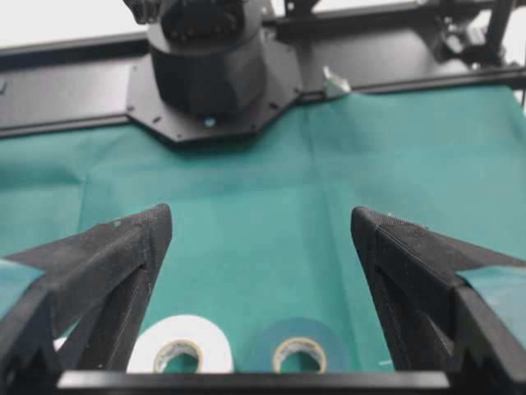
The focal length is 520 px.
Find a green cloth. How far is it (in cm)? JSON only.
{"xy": [261, 254], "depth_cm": 47.0}
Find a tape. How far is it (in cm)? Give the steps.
Pixel: (297, 335)
Endpoints: (257, 344), (345, 346)
Apparent size = √((345 − 257)² + (346 − 344)²) = 88 px
Real size ≈ 6.5 cm
Distance = focal length × real size / apparent size = 520 × 6.5 / 88 = 38.4 cm
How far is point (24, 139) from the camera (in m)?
0.603
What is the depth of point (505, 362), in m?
0.079
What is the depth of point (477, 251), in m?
0.113
